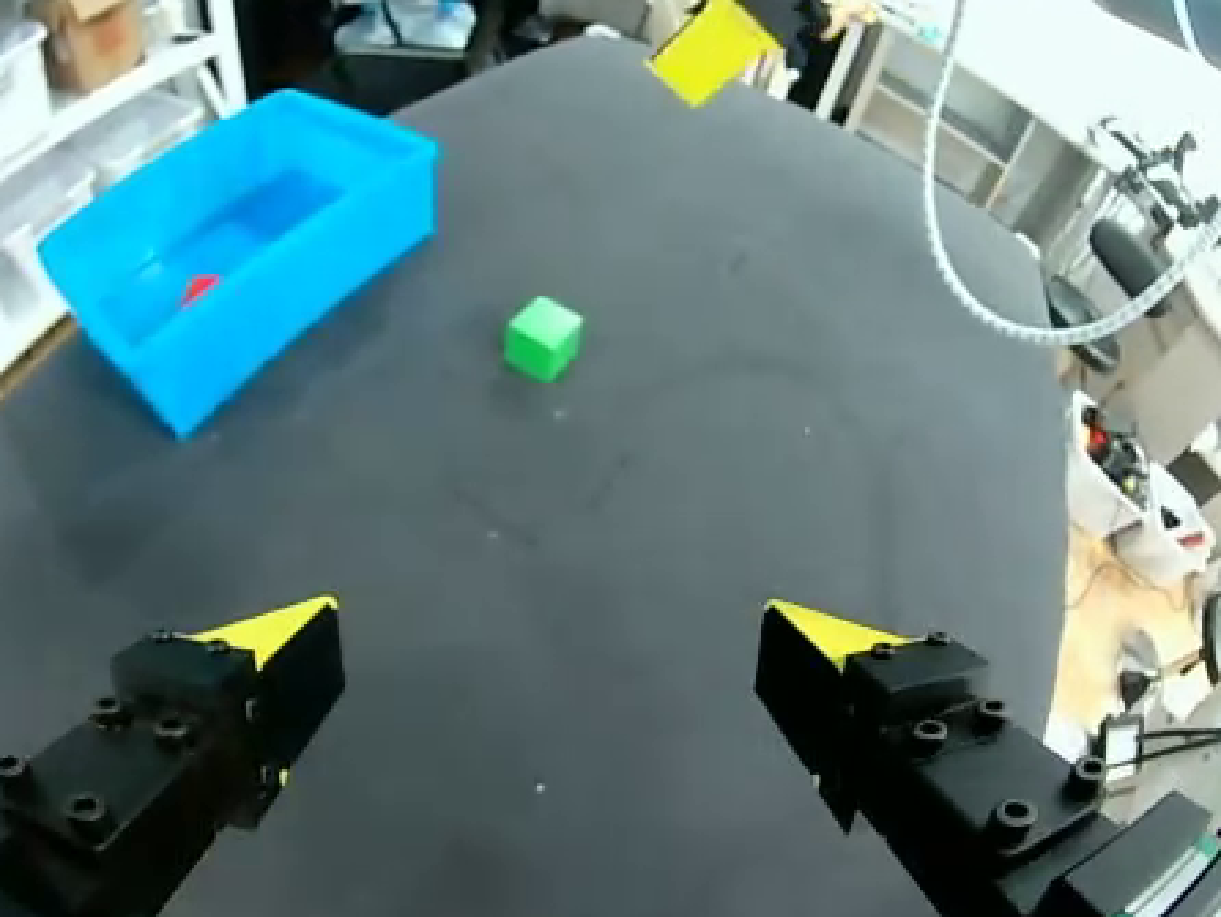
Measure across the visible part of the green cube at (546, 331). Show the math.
Physical span ≈ 4.2 cm
Edge pixels: (523, 373), (561, 306)
Span in pixels = √((561 - 523)² + (373 - 306)²) = 77 px
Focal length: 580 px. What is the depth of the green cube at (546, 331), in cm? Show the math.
Distance from the camera = focal length × physical span / span in pixels = 580 × 4.2 / 77 = 31.6 cm
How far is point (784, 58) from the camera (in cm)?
157.2
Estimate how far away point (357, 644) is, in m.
0.223
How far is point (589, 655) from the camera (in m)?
0.235
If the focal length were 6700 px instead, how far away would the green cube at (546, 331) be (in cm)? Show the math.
Distance from the camera = focal length × physical span / span in pixels = 6700 × 4.2 / 77 = 365.5 cm
